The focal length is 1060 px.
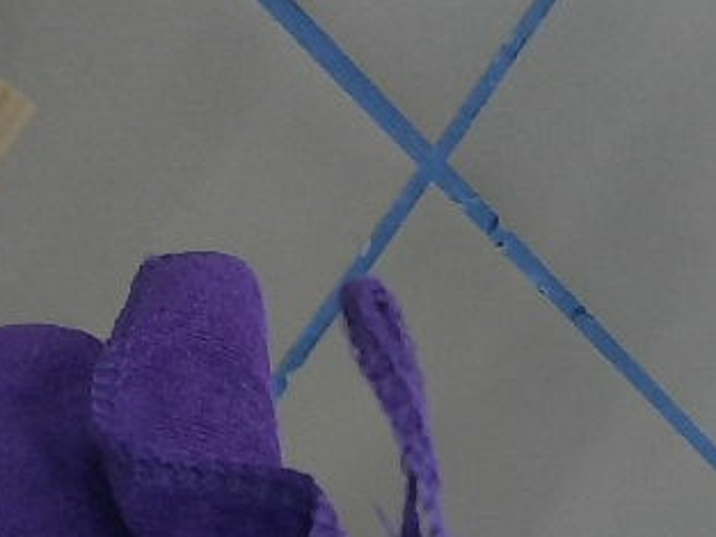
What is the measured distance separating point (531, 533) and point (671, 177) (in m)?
0.193

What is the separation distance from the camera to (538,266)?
49.4cm

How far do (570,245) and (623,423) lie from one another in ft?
0.399

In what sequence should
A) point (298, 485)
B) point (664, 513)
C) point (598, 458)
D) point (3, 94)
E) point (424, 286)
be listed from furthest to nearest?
point (664, 513)
point (598, 458)
point (424, 286)
point (3, 94)
point (298, 485)

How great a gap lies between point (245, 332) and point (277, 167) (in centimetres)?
19.3

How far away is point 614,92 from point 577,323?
0.370ft

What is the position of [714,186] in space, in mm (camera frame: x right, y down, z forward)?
(182, -42, 553)

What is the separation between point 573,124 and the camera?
477mm

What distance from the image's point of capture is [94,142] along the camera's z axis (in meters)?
0.346

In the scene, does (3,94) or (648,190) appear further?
(648,190)

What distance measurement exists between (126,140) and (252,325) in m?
0.164

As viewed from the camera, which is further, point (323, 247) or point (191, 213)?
point (323, 247)

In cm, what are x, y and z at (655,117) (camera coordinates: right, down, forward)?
(14.0, -7.1, 50.8)

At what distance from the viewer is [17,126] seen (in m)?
0.222

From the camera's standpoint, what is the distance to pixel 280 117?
15.19 inches

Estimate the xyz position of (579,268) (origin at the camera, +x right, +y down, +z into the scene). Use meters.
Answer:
(0.105, 0.000, 0.512)

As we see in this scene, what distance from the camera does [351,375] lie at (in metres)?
0.447

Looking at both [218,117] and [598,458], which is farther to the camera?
[598,458]

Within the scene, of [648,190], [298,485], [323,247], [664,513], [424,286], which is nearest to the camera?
[298,485]

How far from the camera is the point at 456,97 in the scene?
0.432 m

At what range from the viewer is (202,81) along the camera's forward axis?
0.362m

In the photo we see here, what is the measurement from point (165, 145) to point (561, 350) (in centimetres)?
24.4

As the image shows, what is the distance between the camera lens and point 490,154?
1.488ft
